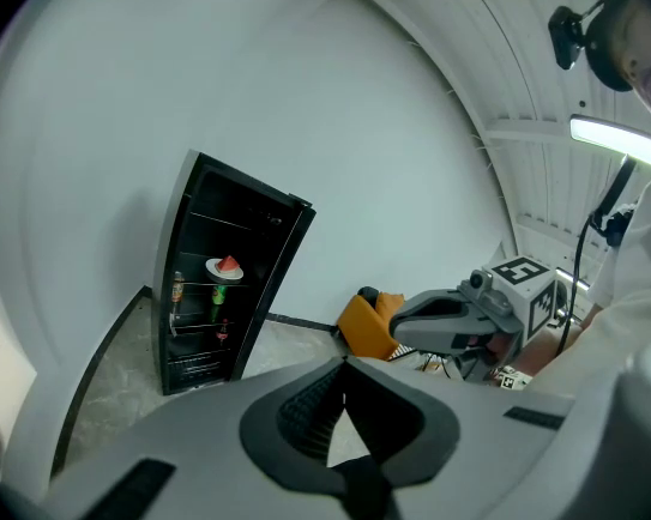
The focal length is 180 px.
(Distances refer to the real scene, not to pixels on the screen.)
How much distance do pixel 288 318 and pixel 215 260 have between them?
1051 mm

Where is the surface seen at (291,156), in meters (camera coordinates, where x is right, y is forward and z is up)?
(-0.226, 1.091, 0.670)

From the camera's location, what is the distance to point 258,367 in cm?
109.5

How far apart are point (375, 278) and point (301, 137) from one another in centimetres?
135.9

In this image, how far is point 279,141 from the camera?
1.03 meters

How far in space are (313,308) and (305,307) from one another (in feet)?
0.27

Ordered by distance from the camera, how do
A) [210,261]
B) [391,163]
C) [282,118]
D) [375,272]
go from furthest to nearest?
[375,272] → [391,163] → [282,118] → [210,261]

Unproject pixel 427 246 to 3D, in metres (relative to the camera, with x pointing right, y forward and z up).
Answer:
(1.093, 1.767, 0.159)

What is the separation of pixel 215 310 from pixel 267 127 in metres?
1.09

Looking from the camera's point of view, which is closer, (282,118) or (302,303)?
(282,118)

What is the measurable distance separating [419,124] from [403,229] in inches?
37.34

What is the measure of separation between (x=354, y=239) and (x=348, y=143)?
733mm

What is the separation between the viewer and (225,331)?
81.3 centimetres

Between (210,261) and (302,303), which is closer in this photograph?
(210,261)

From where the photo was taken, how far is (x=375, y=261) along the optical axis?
164.5 centimetres

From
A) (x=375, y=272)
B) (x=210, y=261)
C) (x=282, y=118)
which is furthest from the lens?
(x=375, y=272)

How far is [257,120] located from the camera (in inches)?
36.97

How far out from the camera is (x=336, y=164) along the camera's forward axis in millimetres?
1191

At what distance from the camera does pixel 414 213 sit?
1.55m

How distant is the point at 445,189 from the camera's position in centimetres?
154.3

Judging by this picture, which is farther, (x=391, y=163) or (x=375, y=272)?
(x=375, y=272)

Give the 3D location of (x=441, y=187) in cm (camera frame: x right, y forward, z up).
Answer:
(113.2, 151.9, 74.0)

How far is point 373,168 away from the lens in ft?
4.17
